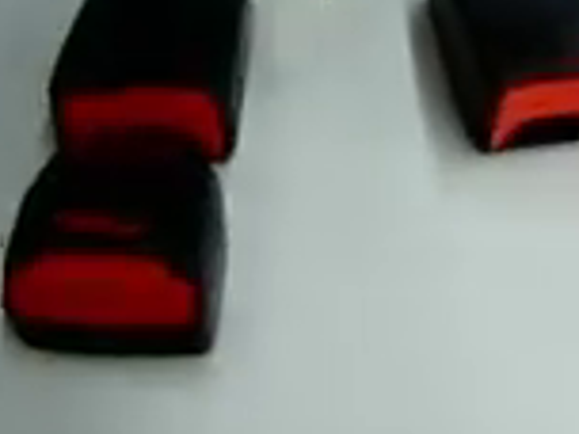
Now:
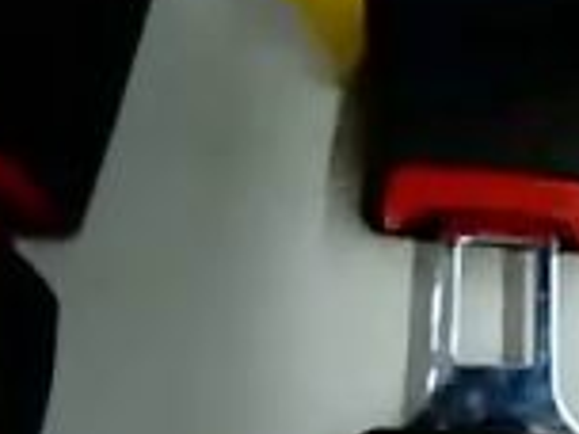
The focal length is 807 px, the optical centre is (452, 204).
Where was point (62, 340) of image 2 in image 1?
[232, 240]
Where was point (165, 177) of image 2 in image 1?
[288, 126]
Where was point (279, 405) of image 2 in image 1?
[404, 262]
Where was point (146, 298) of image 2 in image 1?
[291, 205]
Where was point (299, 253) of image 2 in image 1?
[397, 165]
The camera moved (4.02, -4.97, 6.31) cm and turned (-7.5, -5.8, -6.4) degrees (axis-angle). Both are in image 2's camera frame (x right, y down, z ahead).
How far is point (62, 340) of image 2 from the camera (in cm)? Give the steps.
Same point in image 1: (232, 240)
Lens distortion: too large to triangulate
Depth ≈ 14.4 cm
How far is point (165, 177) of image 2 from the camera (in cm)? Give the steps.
Same point in image 1: (288, 126)
Lens distortion: too large to triangulate
Depth ≈ 16.1 cm
